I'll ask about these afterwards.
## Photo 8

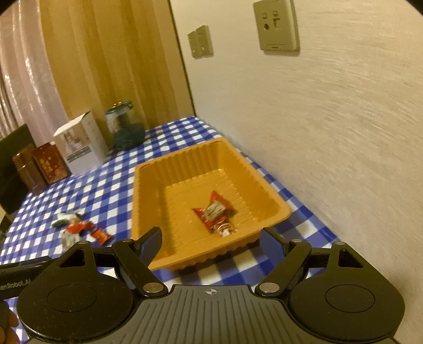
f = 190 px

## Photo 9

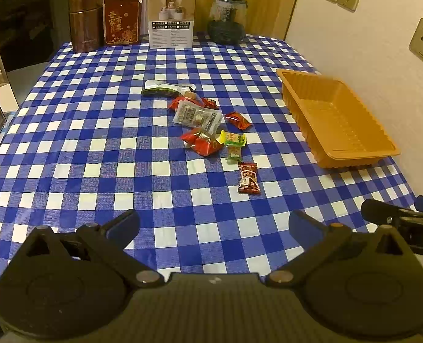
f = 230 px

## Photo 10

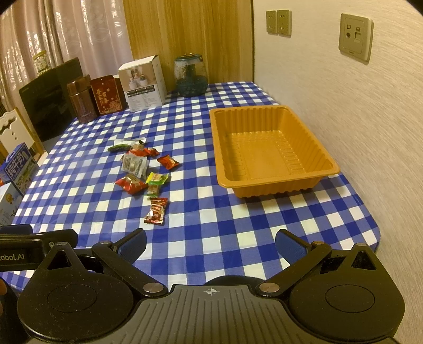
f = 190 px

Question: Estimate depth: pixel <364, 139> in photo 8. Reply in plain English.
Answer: Seen from the camera, pixel <364, 139> in photo 8 lies at a depth of 0.166 m.

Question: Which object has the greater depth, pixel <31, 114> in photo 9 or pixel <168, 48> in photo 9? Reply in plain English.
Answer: Comparing pixel <168, 48> in photo 9 and pixel <31, 114> in photo 9, the more distant object is pixel <168, 48> in photo 9.

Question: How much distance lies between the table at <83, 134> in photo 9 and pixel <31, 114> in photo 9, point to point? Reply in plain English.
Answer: The straight-line distance between the table at <83, 134> in photo 9 and pixel <31, 114> in photo 9 is 0.174 m.

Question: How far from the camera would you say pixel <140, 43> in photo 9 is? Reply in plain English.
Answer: The camera sees pixel <140, 43> in photo 9 at a depth of 0.619 m.

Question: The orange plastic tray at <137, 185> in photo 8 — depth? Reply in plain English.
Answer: The picture puts the orange plastic tray at <137, 185> in photo 8 at a depth of 0.358 m.

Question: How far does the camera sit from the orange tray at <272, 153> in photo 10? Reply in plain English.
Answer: The z-distance from the camera to the orange tray at <272, 153> in photo 10 is 0.434 m.

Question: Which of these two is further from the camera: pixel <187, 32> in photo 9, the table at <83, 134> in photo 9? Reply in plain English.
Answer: Between pixel <187, 32> in photo 9 and the table at <83, 134> in photo 9, the object deeper in the scene is pixel <187, 32> in photo 9.

